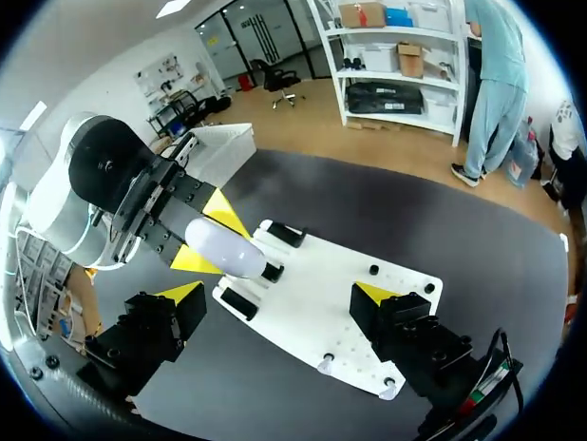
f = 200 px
Under 6.6 m from the camera, point (228,74)? True or false?
Answer: true
Is point (255,271) more distant from the camera than 0.25 m? True or false?
Answer: false
What's the camera-distance offset of point (273,84) beyond point (263,234)? Give it in metres. Reply in plain English.
Answer: It's 1.77 m deeper.
what depth is point (265,130) at
Give it in metres. Reply in plain English.
Answer: Its depth is about 2.21 m.
Not the pixel distance, the real one: how far is point (228,74) from point (273,84)? Give it in metres. Reply in plain English.
Answer: Roughly 2.65 m.
